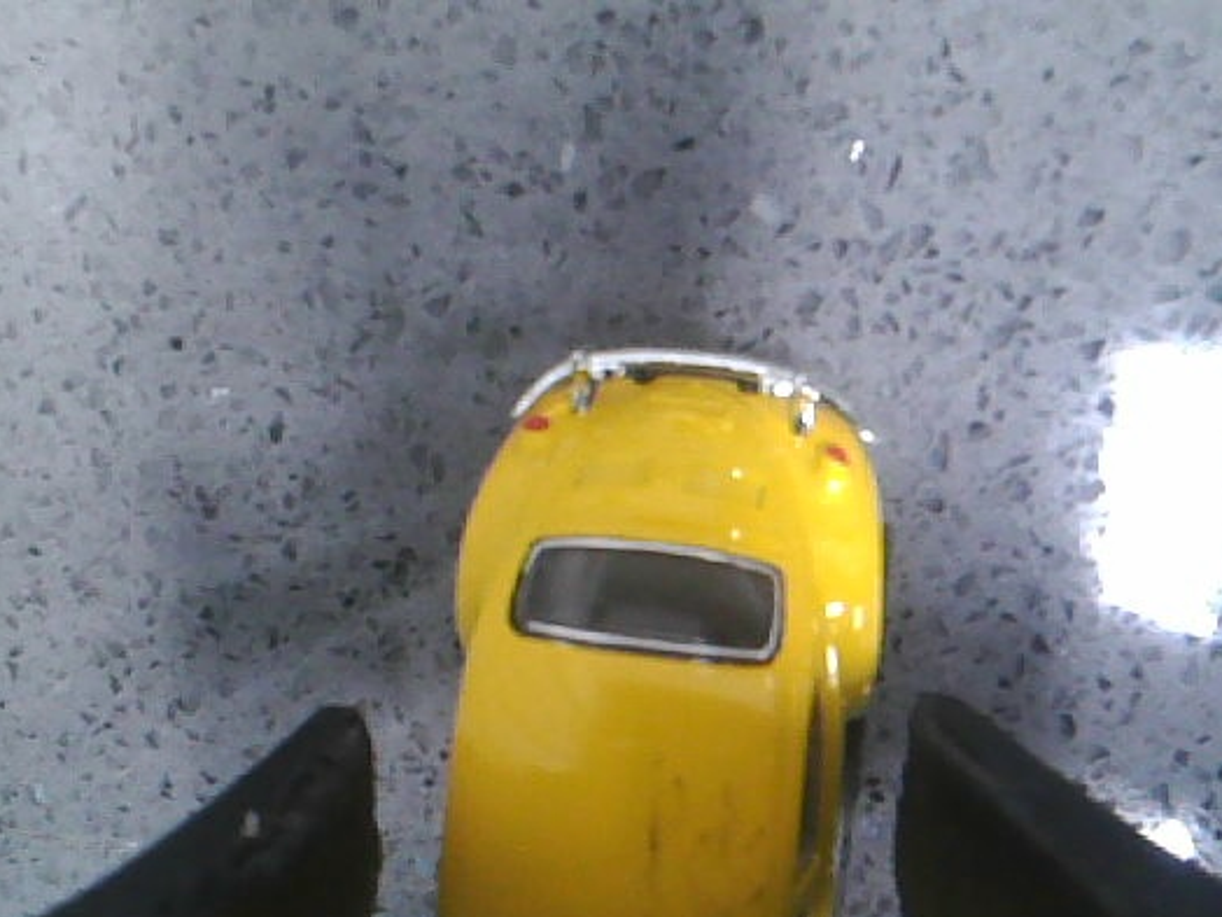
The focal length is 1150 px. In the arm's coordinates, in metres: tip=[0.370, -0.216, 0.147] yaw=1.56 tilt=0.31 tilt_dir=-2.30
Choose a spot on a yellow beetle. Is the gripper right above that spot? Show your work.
Yellow beetle: at (668, 607)
Spot straight below the gripper: (622, 840)
Error right in the image ≈ 0.006 m
Error up in the image ≈ 0.027 m
Image right, in the arm's axes = (cos(yaw), sin(yaw)) = (cos(1.56), sin(1.56)) = (0.011, 1.000)
Image up, in the arm's axes = (-sin(yaw), cos(yaw)) = (-1.000, 0.011)
Move = error right · image right + error up · image up = 0.006 · (0.011, 1.000) + 0.027 · (-1.000, 0.011) = (-0.027, 0.006) m
New position = tip + move = (0.370, -0.216) + (-0.027, 0.006) = (0.343, -0.210) m
Length of the move = √((-0.027)² + 0.006²) = 0.028 m
Lined up (within 0.02 m)? 0.028 ≥ 0.02, so no
